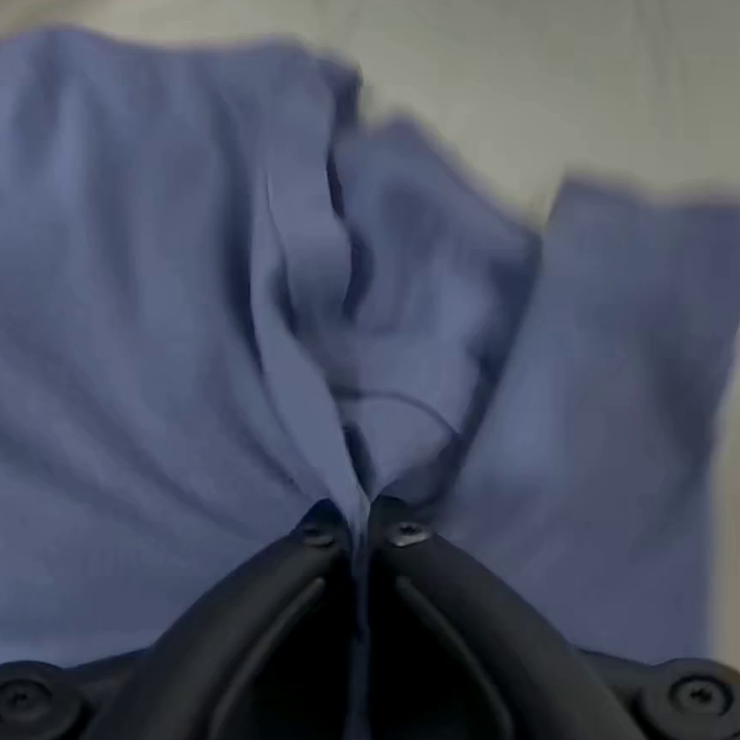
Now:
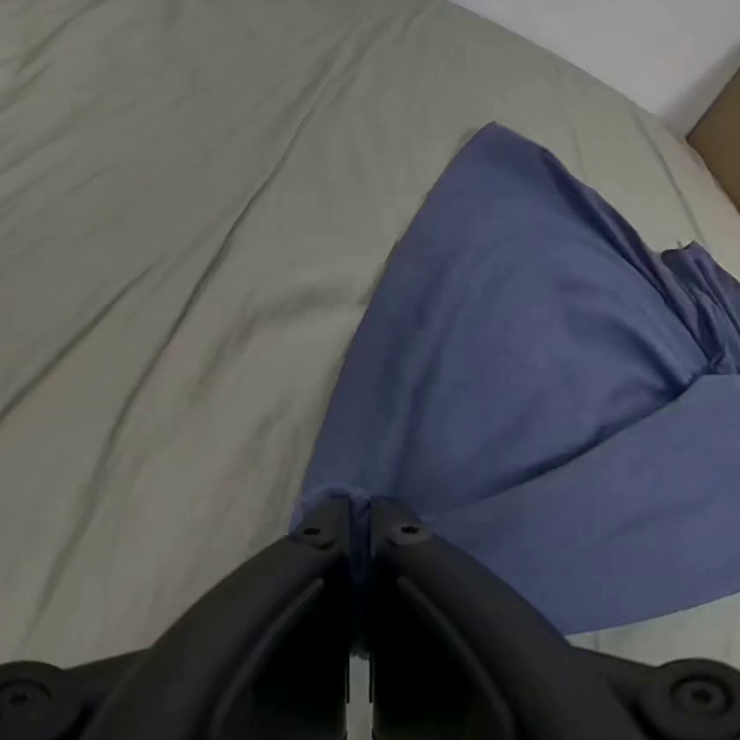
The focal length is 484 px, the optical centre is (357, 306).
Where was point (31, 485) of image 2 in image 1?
hidden
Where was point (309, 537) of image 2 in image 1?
on the gripper
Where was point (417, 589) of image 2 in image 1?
on the gripper
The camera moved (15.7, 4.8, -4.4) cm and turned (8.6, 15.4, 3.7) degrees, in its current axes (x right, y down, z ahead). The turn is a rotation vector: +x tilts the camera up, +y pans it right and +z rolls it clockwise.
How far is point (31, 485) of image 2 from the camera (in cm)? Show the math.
Match in image 1: hidden, so can't triangulate
Depth ≈ 13.6 cm
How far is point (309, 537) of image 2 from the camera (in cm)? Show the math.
Match in image 1: it moves with the camera, so can't triangulate
Depth ≈ 8.8 cm
